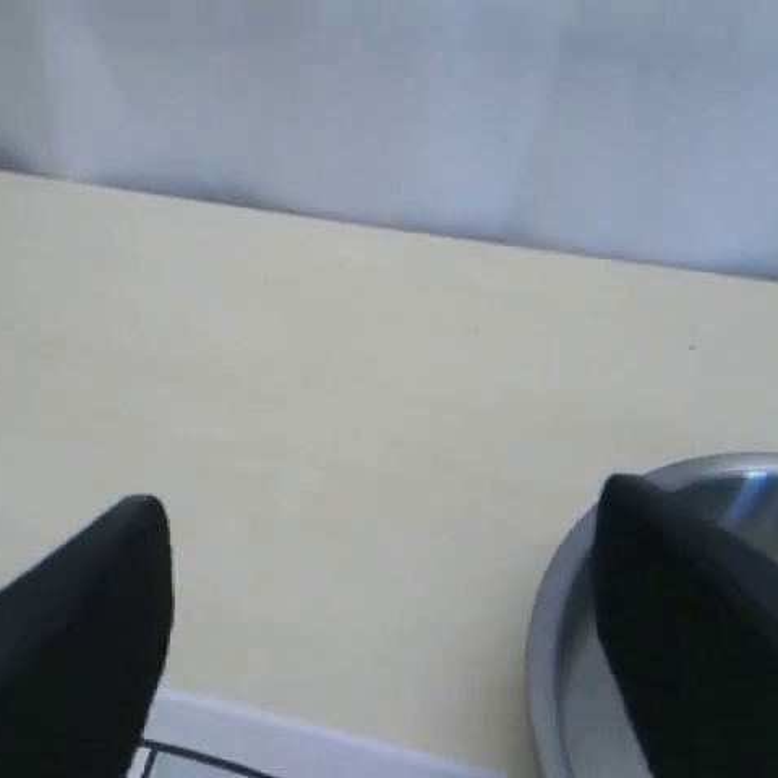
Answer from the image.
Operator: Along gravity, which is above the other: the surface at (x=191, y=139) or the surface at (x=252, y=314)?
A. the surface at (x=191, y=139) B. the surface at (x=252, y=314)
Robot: A. the surface at (x=191, y=139)
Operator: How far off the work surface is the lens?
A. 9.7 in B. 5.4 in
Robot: A. 9.7 in
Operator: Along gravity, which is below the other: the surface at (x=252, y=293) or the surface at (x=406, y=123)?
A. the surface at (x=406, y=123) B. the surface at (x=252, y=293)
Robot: B. the surface at (x=252, y=293)
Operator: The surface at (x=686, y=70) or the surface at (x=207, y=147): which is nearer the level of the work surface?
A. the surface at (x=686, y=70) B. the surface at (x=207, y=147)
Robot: B. the surface at (x=207, y=147)
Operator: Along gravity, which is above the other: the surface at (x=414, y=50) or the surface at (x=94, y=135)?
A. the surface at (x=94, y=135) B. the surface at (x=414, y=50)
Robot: B. the surface at (x=414, y=50)
